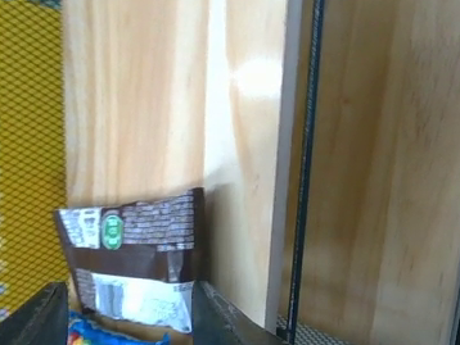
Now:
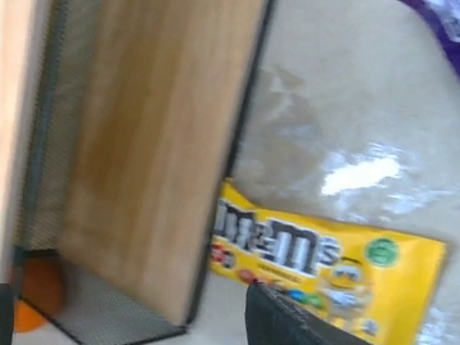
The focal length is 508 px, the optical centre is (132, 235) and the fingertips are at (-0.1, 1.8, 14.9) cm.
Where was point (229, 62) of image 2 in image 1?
out of view
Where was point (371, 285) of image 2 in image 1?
out of view
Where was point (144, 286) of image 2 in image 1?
[376, 332]
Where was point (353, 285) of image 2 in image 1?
out of view
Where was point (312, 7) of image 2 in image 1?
out of view
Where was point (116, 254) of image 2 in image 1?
[326, 296]
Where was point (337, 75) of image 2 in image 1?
out of view
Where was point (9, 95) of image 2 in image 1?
[255, 138]
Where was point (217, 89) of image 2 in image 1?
out of view
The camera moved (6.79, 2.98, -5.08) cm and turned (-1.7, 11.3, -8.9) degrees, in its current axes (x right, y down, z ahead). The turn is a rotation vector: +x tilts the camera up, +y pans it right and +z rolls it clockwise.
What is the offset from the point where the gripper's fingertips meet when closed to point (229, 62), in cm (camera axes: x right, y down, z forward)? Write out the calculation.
In image 1: out of view, so can't triangulate
Depth: about 32.4 cm
Right of the camera = (x - centre x) * depth / focal length = (229 - 132) * 32.4 / 508 = 6.2 cm
Down from the camera = (y - centre y) * depth / focal length = (62 - 235) * 32.4 / 508 = -11.0 cm
Offset = (right, down, depth) - fingertips = (6.2, -11.0, 32.4) - (-0.1, 1.8, 14.9) = (6.3, -12.8, 17.5) cm
Would closing now pinch that exact spot? no
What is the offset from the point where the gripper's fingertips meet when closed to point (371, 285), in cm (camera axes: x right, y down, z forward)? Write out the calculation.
In image 1: out of view, so can't triangulate
Depth: about 27.6 cm
Right of the camera: about 13.2 cm
Down from the camera: about 2.8 cm
Offset = (right, down, depth) - fingertips = (13.2, 2.8, 27.6) - (-0.1, 1.8, 14.9) = (13.3, 1.0, 12.7) cm
Would closing now pinch that exact spot? no
